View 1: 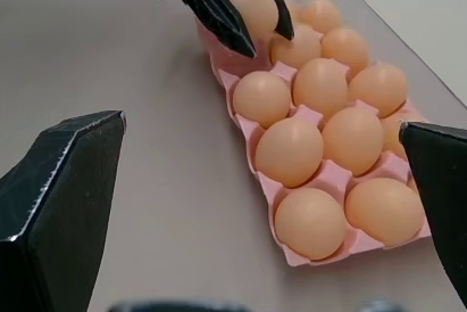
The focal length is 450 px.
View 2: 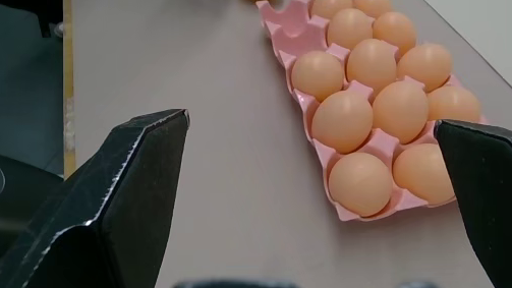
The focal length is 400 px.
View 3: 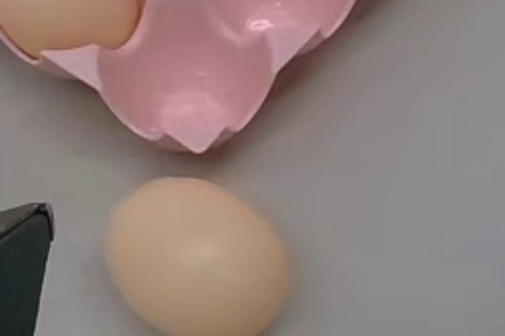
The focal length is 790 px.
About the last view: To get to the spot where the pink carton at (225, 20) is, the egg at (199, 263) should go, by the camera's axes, 0.5 cm to the right, 6.9 cm up and 5.8 cm forward.
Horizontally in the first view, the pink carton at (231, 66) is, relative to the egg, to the left.
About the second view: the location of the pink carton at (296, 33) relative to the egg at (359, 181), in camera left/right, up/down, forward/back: 3.3 cm to the left, 10.9 cm up and 13.2 cm forward
